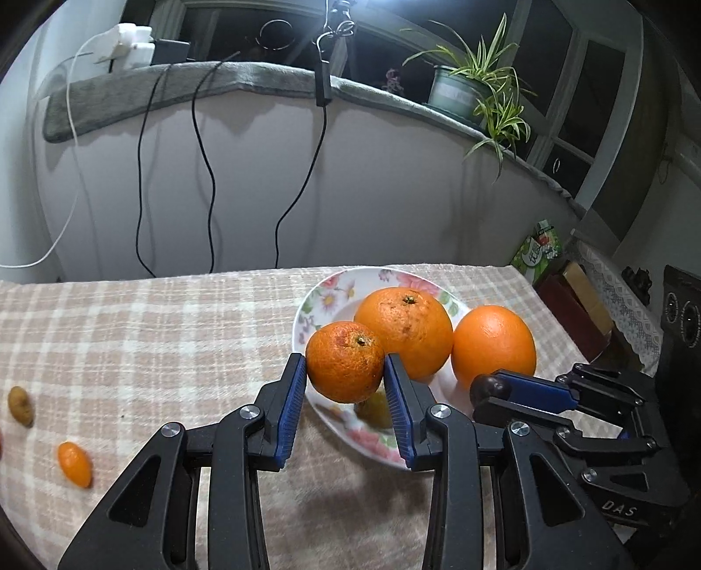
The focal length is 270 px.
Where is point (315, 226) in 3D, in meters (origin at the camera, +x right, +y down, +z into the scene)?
(-0.052, -0.110, 0.448)

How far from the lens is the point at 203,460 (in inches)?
2.45

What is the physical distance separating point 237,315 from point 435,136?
0.413m

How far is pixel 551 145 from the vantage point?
4.255 ft

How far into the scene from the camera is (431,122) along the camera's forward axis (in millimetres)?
361

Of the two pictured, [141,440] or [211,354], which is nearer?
[141,440]

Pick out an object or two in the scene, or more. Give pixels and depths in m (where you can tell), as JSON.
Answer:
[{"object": "tangerine", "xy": [345, 362], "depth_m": 0.107}, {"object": "flowered plate", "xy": [333, 294], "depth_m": 0.212}, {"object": "potted plant", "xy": [473, 97]}, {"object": "small orange fruit", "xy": [76, 465]}, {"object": "kiwi", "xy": [20, 406]}]

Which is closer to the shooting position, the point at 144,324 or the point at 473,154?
the point at 144,324

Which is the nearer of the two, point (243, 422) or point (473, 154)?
point (243, 422)

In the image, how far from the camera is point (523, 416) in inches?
3.77

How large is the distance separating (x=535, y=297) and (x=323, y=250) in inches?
15.28

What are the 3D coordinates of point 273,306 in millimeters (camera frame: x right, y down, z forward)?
(-61, 12, 222)

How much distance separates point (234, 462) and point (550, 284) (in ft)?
2.948

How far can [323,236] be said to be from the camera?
46.9cm

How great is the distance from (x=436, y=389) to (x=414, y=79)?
3.898 feet

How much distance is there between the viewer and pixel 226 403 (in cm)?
15.1

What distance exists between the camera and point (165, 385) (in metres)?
0.143

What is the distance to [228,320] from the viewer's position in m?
0.198
